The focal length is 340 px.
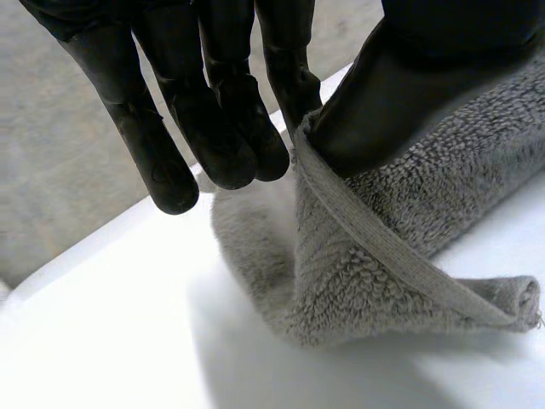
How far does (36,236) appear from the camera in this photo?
1.826 ft

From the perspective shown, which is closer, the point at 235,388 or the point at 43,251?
the point at 235,388

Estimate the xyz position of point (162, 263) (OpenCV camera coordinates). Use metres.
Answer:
(-0.121, 0.062, 0.364)

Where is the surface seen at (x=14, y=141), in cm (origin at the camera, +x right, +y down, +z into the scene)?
(-40.3, -10.3, 51.5)

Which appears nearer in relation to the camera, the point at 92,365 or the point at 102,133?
the point at 92,365

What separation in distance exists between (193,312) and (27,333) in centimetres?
23.5

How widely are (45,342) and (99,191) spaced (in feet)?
1.003

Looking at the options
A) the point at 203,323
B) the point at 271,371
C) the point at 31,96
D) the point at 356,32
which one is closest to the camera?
the point at 271,371

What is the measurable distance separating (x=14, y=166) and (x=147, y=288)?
0.369 m

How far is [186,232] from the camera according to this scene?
0.401 meters

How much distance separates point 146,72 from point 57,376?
18.50 inches

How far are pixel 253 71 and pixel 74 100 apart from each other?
313 mm

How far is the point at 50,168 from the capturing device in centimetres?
54.2

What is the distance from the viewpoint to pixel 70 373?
0.903 feet

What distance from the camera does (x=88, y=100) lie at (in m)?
0.542

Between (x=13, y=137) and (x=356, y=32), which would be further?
(x=356, y=32)

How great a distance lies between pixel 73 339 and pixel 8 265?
0.345m

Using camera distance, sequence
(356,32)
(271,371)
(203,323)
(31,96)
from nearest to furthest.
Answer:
1. (271,371)
2. (203,323)
3. (31,96)
4. (356,32)

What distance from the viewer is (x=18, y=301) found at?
0.473 metres

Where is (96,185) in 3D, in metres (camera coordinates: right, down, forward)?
(-0.305, -0.038, 0.575)

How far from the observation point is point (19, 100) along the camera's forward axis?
506mm

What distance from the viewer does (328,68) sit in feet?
2.288

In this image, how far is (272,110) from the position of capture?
0.671 metres
